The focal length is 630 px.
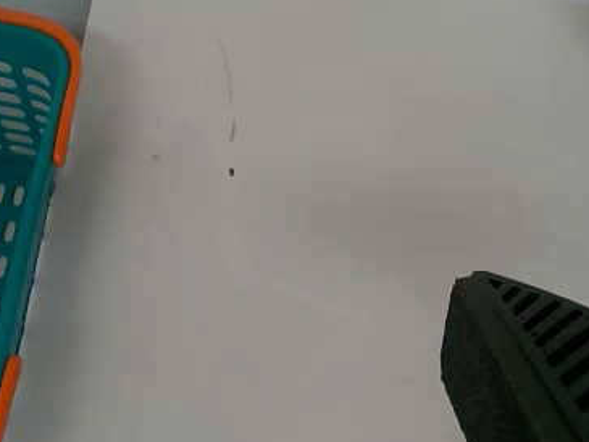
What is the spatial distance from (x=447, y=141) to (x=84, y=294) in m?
0.312

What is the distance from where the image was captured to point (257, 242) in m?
0.457

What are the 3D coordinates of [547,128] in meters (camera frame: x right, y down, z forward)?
(0.218, -0.080, 0.555)

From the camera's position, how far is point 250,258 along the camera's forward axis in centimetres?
45.1

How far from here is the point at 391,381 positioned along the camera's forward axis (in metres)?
0.434

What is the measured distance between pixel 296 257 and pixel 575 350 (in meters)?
0.370

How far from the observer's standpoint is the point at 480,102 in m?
0.552

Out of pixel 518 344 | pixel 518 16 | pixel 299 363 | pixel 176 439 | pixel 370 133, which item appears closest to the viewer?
pixel 518 344

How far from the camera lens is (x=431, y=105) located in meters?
0.541

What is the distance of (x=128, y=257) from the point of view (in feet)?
1.422

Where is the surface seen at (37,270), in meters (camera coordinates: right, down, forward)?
(-0.174, 0.033, 0.416)

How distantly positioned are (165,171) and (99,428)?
18.7cm

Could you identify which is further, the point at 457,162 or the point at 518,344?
the point at 457,162

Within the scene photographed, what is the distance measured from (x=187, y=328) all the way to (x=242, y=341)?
0.125 feet

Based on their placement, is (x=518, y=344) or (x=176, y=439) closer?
(x=518, y=344)

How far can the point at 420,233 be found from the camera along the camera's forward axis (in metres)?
0.487

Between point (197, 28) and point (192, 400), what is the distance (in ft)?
1.003

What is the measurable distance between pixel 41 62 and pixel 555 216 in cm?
42.0

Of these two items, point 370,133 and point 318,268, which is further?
point 370,133

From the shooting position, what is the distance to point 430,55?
1.849 feet

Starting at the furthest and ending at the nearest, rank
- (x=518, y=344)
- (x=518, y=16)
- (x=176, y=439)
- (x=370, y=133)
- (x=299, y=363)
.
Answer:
1. (x=518, y=16)
2. (x=370, y=133)
3. (x=299, y=363)
4. (x=176, y=439)
5. (x=518, y=344)

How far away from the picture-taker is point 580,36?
2.001 ft

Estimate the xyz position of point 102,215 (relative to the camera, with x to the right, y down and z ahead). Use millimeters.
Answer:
(-137, -4, 442)
